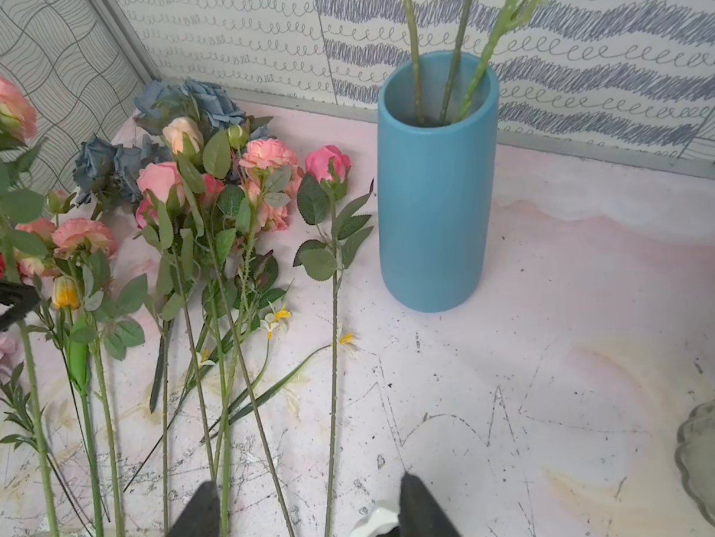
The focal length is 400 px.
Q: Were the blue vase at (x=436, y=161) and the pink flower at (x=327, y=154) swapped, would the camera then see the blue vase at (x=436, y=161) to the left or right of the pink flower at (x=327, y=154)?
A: left
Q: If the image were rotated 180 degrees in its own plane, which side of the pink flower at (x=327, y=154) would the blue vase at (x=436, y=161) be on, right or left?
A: left
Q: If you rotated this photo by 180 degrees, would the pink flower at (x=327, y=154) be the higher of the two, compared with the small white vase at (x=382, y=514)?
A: no
